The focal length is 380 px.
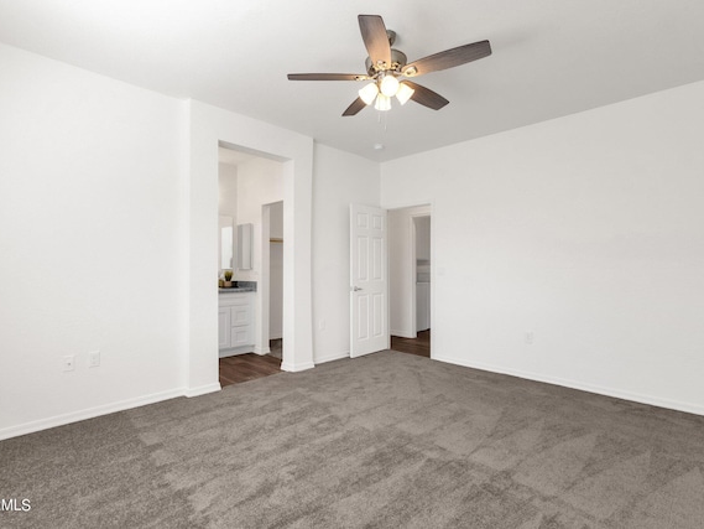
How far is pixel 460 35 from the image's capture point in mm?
2569

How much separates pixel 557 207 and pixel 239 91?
3397mm

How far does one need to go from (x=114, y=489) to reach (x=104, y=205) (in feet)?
7.13

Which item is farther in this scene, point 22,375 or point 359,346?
point 359,346

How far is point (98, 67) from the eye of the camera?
2936mm

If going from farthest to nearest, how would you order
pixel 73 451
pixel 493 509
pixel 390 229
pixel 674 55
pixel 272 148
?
pixel 390 229 → pixel 272 148 → pixel 674 55 → pixel 73 451 → pixel 493 509

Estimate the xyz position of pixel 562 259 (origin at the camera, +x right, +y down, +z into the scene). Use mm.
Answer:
(2192, -53, 4018)

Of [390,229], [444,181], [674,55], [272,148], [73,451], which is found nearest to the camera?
[73,451]

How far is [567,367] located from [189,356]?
3784 mm

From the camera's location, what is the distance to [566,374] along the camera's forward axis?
13.1 ft

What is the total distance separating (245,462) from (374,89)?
2513 millimetres

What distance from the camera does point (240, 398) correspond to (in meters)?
3.43

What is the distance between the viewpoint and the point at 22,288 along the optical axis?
8.76 feet

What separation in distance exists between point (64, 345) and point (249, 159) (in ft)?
12.3

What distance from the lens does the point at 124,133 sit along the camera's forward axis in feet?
10.5

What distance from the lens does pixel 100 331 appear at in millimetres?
3032

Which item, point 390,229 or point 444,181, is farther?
point 390,229

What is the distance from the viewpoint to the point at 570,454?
2.50 metres

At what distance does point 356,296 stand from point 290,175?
1.82 m

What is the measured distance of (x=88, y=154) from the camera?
2986 millimetres

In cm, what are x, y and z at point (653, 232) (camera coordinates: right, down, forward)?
(271, -29, 350)

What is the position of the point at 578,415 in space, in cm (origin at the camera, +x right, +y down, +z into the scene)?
(185, 124, 316)

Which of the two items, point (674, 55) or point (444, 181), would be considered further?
point (444, 181)
